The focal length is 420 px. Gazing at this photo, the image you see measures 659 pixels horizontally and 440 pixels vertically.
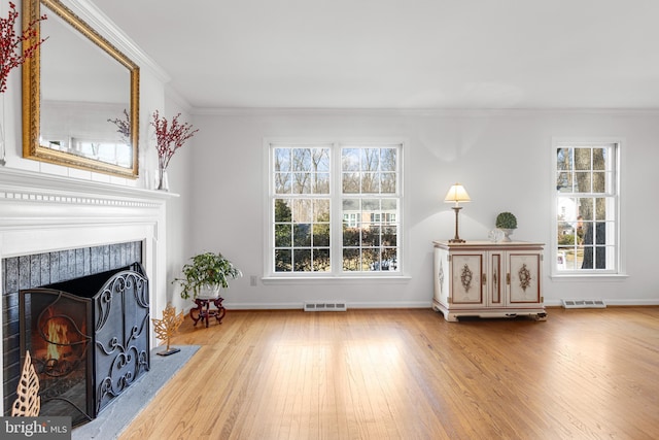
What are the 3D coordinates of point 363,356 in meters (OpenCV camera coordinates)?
(0.29, 1.14, 3.53)

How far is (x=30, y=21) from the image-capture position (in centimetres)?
212

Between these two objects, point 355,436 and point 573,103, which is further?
point 573,103

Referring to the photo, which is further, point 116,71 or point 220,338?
point 220,338

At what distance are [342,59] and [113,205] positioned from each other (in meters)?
2.15

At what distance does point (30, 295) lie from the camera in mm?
2141

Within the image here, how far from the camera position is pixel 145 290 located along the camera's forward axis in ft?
10.5

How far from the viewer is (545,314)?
476 centimetres

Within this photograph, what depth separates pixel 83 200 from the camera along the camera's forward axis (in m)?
2.54

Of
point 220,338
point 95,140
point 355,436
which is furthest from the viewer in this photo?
point 220,338

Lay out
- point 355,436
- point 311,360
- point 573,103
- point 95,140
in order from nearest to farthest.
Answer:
point 355,436
point 95,140
point 311,360
point 573,103

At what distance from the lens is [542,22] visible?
294 cm

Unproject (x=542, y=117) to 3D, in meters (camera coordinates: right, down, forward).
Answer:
(2.70, -1.29, 5.35)

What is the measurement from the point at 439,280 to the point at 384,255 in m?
0.75

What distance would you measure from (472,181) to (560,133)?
131 cm

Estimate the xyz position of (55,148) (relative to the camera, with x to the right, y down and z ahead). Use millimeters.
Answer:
(-1492, -386, 2291)

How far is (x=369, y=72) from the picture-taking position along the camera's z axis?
3.92 metres

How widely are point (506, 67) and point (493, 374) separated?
2.65 meters

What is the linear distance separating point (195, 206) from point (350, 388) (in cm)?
322

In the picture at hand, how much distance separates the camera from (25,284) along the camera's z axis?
2.14m

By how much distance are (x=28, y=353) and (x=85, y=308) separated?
1.40ft

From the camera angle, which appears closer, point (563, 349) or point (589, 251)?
point (563, 349)

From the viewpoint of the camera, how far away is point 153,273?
365 cm
